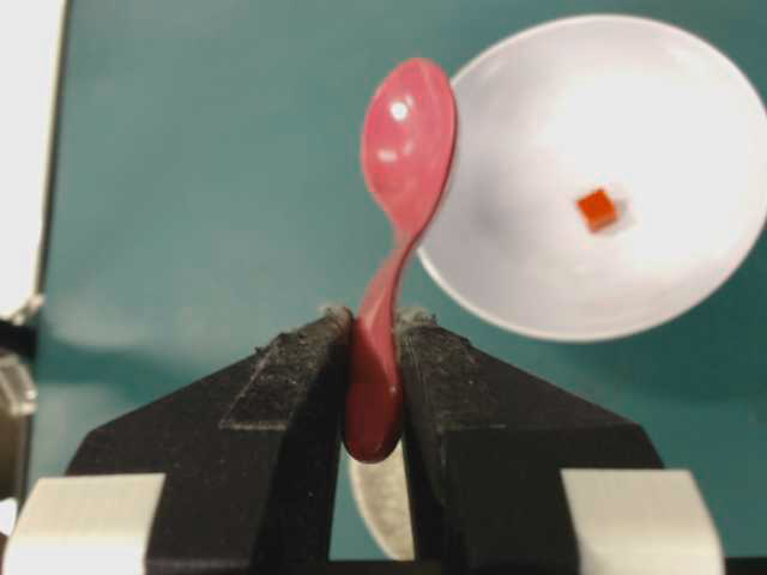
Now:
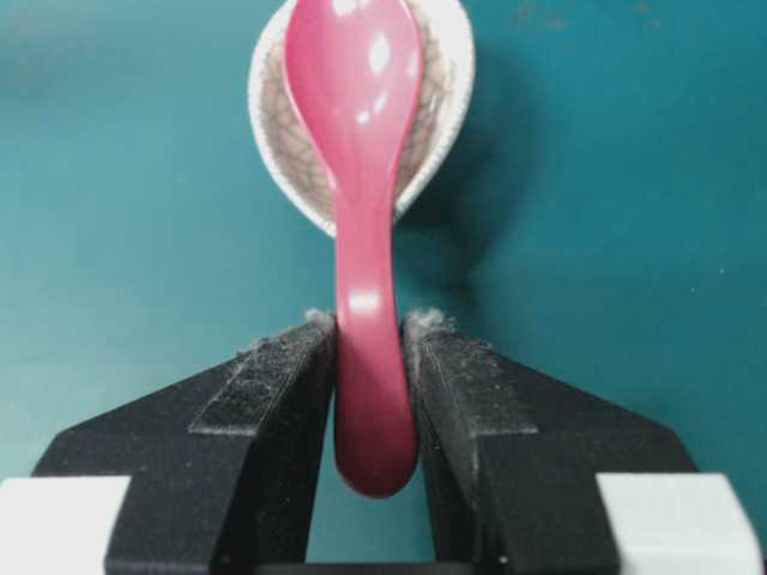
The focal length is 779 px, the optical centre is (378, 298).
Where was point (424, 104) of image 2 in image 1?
hidden
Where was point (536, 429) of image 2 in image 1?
on the gripper
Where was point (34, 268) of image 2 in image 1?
hidden
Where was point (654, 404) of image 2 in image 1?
out of view
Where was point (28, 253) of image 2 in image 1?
hidden
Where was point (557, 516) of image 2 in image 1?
on the gripper
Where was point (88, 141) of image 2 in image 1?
hidden
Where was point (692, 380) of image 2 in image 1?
out of view
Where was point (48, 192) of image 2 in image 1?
hidden
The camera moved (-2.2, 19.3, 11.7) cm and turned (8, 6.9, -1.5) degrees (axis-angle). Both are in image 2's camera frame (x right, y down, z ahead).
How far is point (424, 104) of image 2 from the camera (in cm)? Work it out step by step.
In image 1: hidden, so can't triangulate
Estimated depth: about 22.1 cm
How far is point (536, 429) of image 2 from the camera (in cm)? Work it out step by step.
In image 1: it moves with the camera, so can't triangulate
Estimated depth: about 8.7 cm
